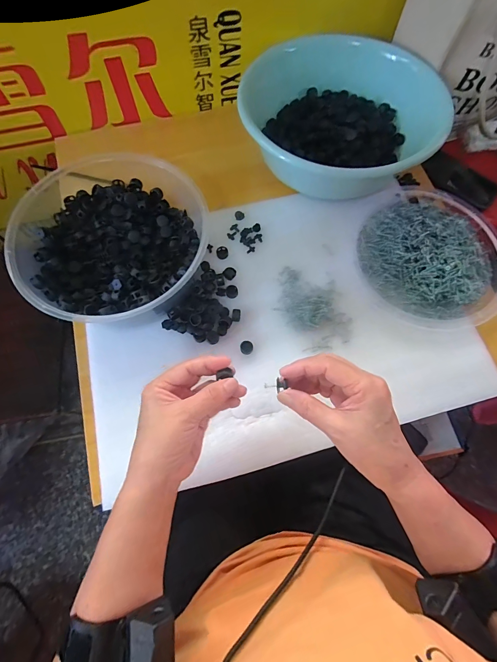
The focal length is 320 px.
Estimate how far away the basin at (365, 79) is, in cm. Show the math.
Endpoints: (239, 116), (453, 116)
Physical size ~ 33.1 cm
Size in pixels = 453 - 239 = 214 px
Depth = focal length * physical size / size in pixels = 320 * 33.1 / 214 = 49.5 cm
